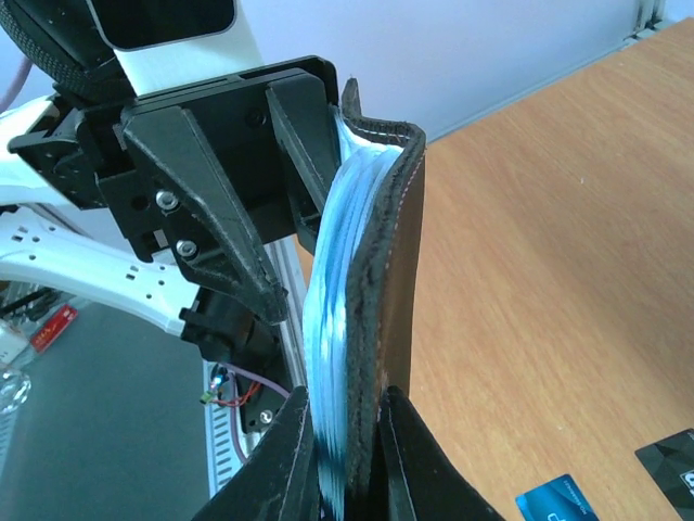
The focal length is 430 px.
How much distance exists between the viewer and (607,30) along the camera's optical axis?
71.5 cm

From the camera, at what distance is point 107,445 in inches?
22.33

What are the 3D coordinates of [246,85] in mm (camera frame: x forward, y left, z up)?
(146, 33, 59)

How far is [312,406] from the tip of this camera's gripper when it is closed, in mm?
27

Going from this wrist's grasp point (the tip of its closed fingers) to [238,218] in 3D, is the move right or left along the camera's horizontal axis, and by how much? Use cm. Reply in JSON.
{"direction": "left", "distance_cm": 3.0}

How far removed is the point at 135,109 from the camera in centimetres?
14.0

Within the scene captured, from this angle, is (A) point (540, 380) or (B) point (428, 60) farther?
(B) point (428, 60)

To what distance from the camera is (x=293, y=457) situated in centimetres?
6.2

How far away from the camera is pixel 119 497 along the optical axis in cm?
51.5

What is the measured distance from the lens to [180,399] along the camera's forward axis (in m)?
0.568

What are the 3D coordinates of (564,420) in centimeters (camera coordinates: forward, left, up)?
(39.8, -20.8, -15.4)

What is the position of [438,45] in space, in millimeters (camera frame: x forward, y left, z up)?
(653, -146, 327)

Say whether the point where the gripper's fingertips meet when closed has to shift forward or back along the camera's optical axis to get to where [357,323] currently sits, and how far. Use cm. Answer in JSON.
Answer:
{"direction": "back", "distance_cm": 3.4}

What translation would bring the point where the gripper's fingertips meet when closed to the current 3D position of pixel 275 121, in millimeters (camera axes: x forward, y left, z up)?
(49, 24, 80)

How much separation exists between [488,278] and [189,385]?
417 mm

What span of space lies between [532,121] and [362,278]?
0.678 meters

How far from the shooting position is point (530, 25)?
0.671 metres

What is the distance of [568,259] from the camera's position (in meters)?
0.490

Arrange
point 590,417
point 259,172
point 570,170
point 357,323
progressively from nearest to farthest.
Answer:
1. point 357,323
2. point 259,172
3. point 590,417
4. point 570,170

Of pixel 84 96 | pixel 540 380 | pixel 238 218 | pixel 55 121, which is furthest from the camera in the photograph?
pixel 540 380

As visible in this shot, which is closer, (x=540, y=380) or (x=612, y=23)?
(x=540, y=380)

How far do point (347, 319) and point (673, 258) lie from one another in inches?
20.55

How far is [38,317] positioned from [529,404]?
84.2 centimetres

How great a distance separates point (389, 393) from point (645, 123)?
2.149 feet

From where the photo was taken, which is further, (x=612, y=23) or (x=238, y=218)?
(x=612, y=23)

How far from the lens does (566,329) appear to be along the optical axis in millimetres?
446

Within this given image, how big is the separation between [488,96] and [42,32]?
2.281ft
